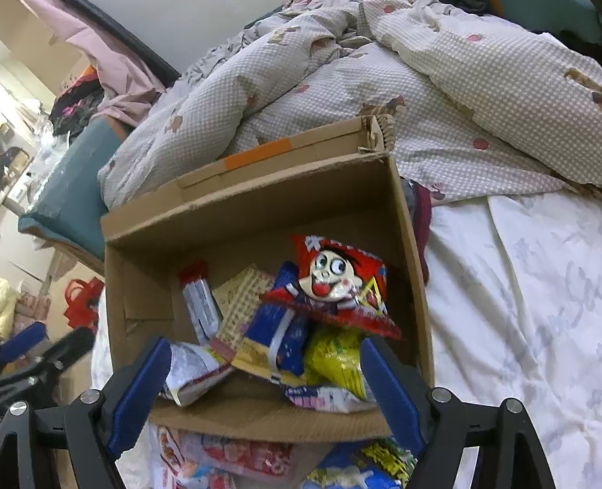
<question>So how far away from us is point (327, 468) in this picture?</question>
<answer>About 169 mm.</answer>
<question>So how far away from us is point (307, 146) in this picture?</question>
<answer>About 354 mm.</answer>
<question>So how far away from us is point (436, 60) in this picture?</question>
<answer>About 289 mm.</answer>
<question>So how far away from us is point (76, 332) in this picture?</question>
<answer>About 129 mm.</answer>
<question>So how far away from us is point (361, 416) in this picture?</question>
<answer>About 175 mm.</answer>
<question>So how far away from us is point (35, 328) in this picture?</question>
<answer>About 157 mm.</answer>
